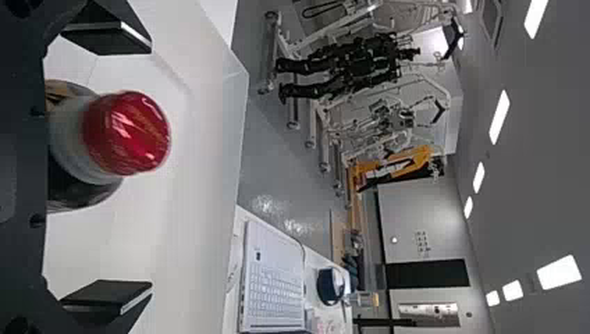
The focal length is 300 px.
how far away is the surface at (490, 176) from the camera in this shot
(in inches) 203.7 inches
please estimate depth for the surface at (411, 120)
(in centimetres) 373.0 centimetres
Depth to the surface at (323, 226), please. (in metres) 3.645 metres
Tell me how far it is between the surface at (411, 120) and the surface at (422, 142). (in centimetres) 137.7 centimetres
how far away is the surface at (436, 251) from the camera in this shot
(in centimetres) 683.2 centimetres
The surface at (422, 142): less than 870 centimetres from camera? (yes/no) Yes
